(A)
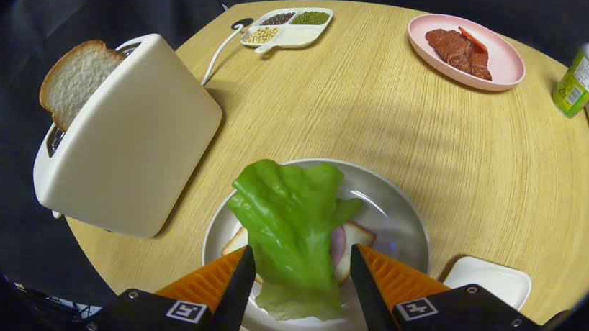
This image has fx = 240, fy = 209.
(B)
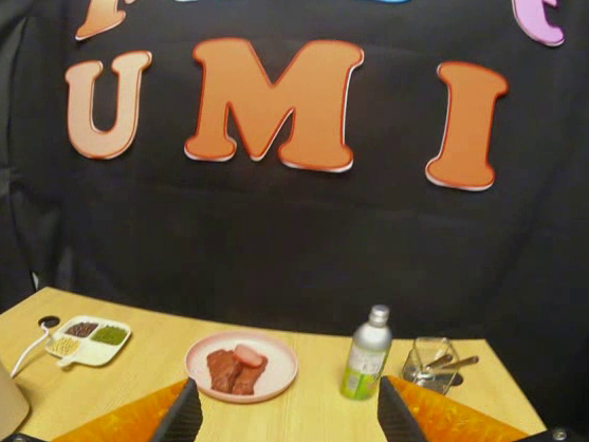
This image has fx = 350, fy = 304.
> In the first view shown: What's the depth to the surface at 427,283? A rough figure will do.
about 0.09 m
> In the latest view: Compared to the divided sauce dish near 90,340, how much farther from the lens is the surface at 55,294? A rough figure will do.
about 0.18 m
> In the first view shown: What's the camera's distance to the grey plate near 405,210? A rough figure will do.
about 0.18 m
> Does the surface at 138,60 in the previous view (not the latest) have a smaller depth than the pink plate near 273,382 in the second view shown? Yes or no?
yes
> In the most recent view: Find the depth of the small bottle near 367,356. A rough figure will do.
about 0.43 m
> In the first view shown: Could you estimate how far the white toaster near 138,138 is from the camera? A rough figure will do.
about 0.19 m
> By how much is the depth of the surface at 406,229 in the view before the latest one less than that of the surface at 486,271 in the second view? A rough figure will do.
0.53 m
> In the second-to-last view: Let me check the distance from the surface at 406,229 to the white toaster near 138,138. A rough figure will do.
about 0.26 m
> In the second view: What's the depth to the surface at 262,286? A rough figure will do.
about 0.80 m
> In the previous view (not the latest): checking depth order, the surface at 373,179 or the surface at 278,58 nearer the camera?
the surface at 373,179
